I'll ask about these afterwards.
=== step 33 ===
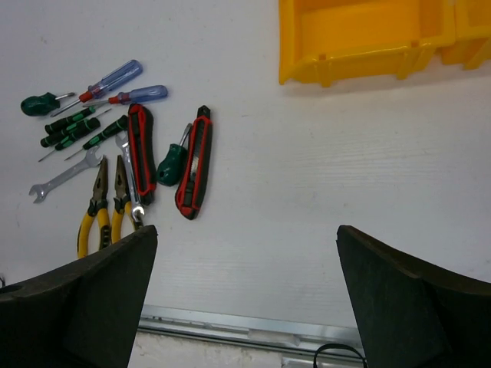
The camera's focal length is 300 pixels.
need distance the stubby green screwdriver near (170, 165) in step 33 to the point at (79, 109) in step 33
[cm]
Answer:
22.9 centimeters
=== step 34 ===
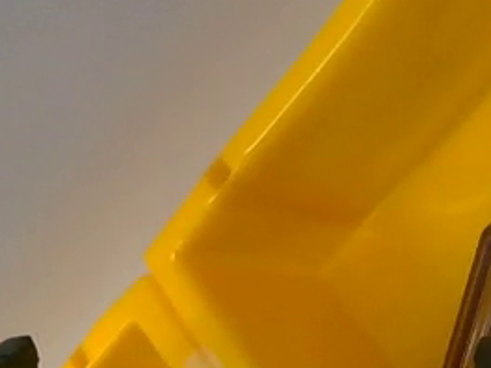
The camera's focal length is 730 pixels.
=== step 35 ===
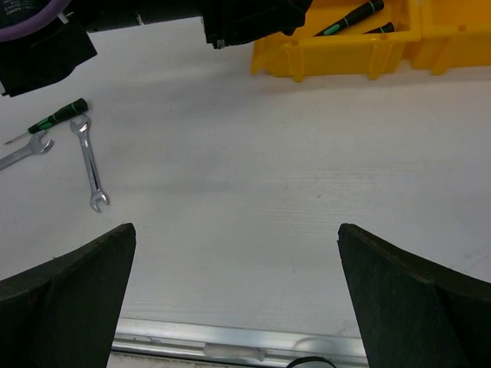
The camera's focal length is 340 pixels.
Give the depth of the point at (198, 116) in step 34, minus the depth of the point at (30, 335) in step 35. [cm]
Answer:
22.3 centimeters
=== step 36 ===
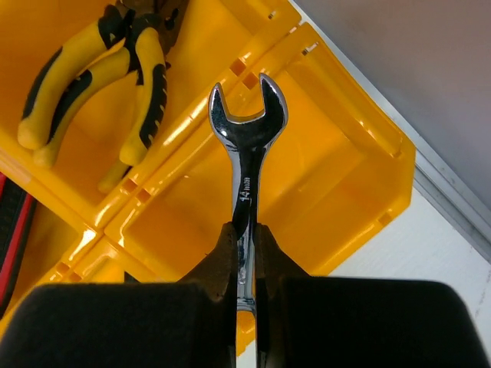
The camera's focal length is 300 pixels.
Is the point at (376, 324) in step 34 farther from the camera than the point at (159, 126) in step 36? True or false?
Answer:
true
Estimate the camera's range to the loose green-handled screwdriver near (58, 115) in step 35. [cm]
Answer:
47.7 centimeters
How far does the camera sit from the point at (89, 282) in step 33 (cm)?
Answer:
8.7 centimeters
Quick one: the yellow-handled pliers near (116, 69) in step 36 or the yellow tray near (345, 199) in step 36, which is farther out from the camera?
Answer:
the yellow tray
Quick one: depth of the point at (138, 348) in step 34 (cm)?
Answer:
22.0 centimeters
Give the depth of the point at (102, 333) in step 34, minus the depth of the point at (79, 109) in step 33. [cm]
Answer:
-29.6 centimeters
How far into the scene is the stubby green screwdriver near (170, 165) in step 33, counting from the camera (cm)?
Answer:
41.7 centimeters
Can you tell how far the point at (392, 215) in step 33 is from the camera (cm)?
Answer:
35.1 centimeters
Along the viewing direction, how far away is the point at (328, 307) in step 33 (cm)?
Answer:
36.5 centimeters
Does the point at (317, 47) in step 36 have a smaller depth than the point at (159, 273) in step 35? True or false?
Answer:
true
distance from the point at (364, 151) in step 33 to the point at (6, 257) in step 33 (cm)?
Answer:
62.9 centimeters
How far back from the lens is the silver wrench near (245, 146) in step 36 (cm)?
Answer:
11.8 centimeters
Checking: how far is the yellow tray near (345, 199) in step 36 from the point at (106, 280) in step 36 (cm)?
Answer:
21.6 centimeters
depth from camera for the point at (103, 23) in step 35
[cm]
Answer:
27.2 centimeters
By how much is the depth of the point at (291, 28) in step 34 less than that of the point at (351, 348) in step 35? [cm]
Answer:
6.9 centimeters
